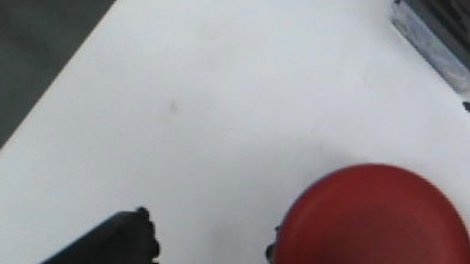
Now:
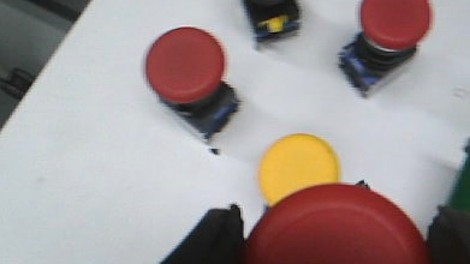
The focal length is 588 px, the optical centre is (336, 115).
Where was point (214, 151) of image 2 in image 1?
[469, 107]
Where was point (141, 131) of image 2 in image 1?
[349, 48]
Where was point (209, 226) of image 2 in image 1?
on the gripper
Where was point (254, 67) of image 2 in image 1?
out of view
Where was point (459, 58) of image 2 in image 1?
out of view
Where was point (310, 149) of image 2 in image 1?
out of view
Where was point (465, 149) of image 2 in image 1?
out of view
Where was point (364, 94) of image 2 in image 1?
out of view
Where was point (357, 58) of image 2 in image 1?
out of view
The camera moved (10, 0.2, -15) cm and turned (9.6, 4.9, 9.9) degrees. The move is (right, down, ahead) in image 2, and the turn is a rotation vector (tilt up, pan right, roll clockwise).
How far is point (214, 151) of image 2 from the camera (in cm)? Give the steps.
Match in image 1: (469, 107)
Lens distortion: small
With the camera's turn undone = (469, 107) rotated by (-9.6, -4.9, -9.9) degrees = (423, 187)
Disparity in x = 423 - 214 = 209 px
Pixels from centre = 423 - 336 = 87 px
Depth = (focal length × move right - pixels from centre × move ahead) / disparity = (588 × 10 - 87 × (-15)) / 209 = (5880 - (-1305)) / 209 = 7185 / 209 = 34.4 cm
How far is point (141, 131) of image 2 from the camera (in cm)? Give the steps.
Match in image 1: (349, 48)
Lens distortion: small
With the camera's turn undone = (349, 48) rotated by (-9.6, -4.9, -9.9) degrees = (296, 149)
Disparity in x = 296 - 141 = 155 px
Pixels from centre = 296 - 336 = -40 px
Depth = (focal length × move right - pixels from centre × move ahead) / disparity = (588 × 10 - (-40) × (-15)) / 155 = (5880 - 600) / 155 = 5280 / 155 = 34.1 cm
